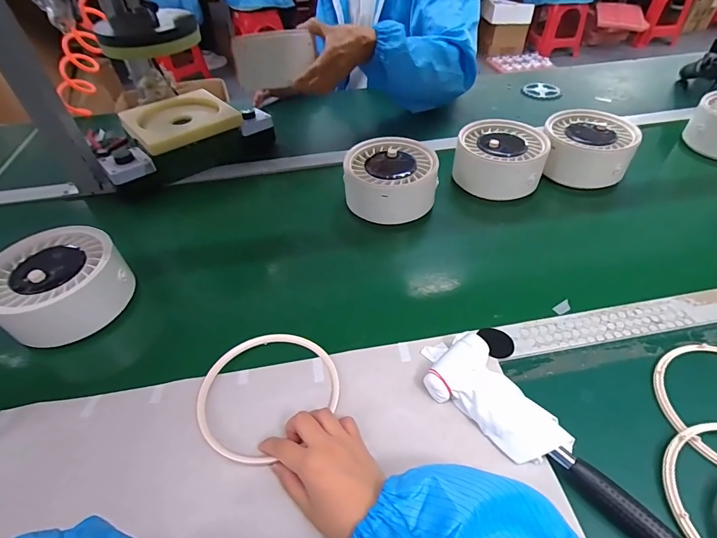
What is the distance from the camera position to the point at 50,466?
35.6cm

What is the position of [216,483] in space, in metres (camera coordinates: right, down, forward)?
(-0.122, 0.185, 0.332)

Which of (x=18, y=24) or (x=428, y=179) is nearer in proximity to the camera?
(x=428, y=179)

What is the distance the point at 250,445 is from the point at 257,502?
4.8 cm

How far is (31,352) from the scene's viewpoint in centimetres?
42.2

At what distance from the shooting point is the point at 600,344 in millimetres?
422

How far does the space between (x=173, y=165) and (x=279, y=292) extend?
0.283 metres

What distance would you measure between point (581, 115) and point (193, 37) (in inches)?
26.47

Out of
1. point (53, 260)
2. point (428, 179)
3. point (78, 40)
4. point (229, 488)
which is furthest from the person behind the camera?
point (78, 40)

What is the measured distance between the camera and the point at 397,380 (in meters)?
0.396

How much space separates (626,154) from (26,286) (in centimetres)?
81.5

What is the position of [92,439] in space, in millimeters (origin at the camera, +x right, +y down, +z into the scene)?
(-258, 165, 373)

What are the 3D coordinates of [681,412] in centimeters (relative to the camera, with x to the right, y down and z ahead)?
(30.4, 13.5, 36.3)

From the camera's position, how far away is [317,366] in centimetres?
41.0

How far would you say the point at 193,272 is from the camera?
0.551 metres

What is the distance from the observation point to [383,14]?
2.936ft

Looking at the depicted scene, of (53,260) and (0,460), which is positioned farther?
(53,260)

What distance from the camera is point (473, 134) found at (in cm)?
65.0

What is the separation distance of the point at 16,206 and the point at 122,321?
0.990 ft

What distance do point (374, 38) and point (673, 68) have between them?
868 mm

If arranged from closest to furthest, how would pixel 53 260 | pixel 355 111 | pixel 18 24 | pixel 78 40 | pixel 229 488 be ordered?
1. pixel 229 488
2. pixel 53 260
3. pixel 18 24
4. pixel 78 40
5. pixel 355 111

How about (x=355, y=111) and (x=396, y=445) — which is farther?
(x=355, y=111)

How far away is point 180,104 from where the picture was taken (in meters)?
0.732
